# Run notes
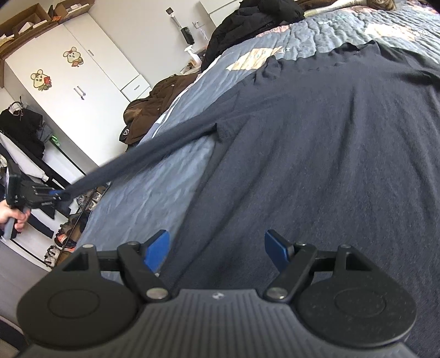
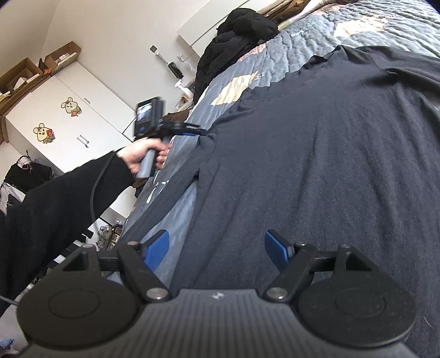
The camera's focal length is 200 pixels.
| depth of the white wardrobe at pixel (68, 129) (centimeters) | 156.0 |
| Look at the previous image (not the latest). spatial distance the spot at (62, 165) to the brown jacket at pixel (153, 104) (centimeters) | 134.1 |
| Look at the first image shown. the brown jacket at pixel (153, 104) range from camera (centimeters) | 106.0 |
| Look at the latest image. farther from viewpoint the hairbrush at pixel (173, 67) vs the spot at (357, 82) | hairbrush at pixel (173, 67) |
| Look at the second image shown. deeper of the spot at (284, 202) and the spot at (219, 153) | spot at (219, 153) |
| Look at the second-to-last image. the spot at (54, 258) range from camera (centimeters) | 133.7 |
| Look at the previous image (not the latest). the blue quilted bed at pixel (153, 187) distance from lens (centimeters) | 38.7 |
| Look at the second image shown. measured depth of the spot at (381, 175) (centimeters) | 16.2 |
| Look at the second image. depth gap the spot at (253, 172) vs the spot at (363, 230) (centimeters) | 16.7 |
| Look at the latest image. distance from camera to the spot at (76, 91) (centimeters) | 167.4 |
